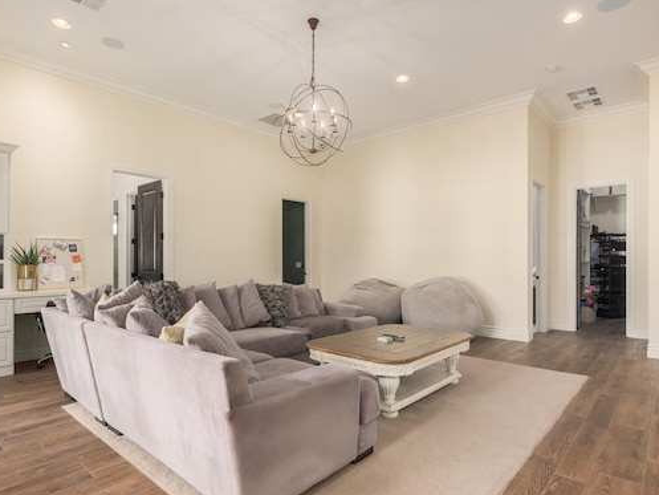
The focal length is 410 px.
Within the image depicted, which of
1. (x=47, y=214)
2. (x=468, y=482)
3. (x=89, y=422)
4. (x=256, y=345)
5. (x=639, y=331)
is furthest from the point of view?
(x=639, y=331)

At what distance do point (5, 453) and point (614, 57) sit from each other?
6634mm

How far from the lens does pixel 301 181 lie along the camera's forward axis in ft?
25.9

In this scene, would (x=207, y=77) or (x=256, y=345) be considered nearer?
(x=256, y=345)

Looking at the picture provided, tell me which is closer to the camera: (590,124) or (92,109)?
(92,109)

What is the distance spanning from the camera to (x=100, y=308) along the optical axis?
2.98m

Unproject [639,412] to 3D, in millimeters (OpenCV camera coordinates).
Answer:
(2384, 1265, 3157)

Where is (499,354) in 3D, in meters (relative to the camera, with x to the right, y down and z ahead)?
(2.05, 1.30, 4.94)

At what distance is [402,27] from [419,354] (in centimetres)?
312

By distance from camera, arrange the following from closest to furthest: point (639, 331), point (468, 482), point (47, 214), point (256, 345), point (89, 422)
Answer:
point (468, 482)
point (89, 422)
point (256, 345)
point (47, 214)
point (639, 331)

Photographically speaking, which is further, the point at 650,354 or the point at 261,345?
the point at 650,354

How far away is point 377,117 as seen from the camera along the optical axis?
6.63m

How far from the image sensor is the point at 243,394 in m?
1.70

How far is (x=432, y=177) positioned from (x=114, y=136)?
4750mm

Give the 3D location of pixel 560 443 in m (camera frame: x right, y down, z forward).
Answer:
(1.49, 1.26, 2.63)

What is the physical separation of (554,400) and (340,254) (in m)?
5.02

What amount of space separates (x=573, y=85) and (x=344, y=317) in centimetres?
426

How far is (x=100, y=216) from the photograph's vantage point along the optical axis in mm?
5125

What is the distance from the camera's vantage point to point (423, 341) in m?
3.58

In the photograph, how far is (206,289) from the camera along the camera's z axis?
440 cm

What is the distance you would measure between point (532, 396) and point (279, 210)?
5059 millimetres

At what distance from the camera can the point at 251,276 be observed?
22.5ft

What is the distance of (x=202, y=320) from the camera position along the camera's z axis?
2.31 meters
